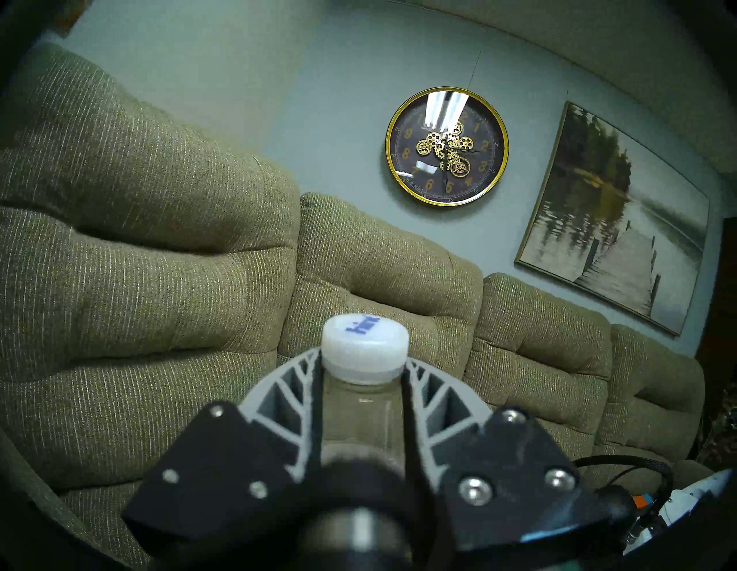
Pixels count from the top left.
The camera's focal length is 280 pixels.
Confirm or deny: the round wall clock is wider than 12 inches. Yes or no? Yes.
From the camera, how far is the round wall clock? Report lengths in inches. I'd estimate 52.2 inches.
